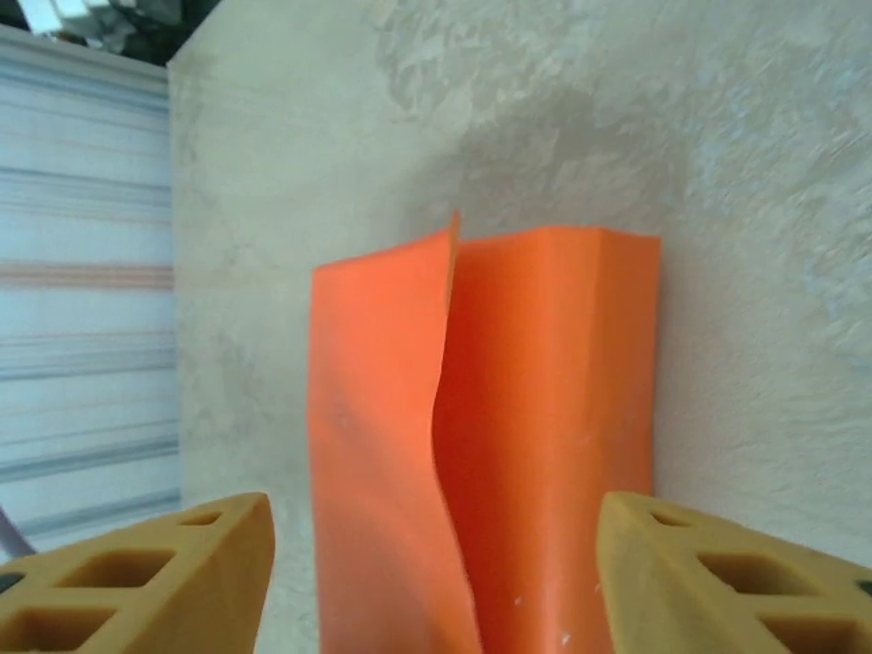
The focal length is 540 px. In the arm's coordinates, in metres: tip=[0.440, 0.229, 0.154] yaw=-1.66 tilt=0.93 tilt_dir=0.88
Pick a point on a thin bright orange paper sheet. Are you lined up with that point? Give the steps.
Thin bright orange paper sheet: at (483, 368)
Spot straight below the gripper: (737, 419)
Gap right in the image ≈ -0.056 m
Gap up in the image ≈ 0.019 m
Image right, in the arm's axes = (cos(yaw), sin(yaw)) = (cos(-1.66), sin(-1.66)) = (-0.089, -0.996)
Image up, in the arm's axes = (-sin(yaw), cos(yaw)) = (0.996, -0.089)
Move = gap right × image right + gap up × image up = -0.056 × (-0.089, -0.996) + 0.019 × (0.996, -0.089) = (0.024, 0.054) m
New position = tip + move = (0.440, 0.229) + (0.024, 0.054) = (0.464, 0.283) m
Length of the move = √(0.024² + 0.054²) = 0.059 m
Lined up (within 0.02 m)? 0.059 ≥ 0.02, so no
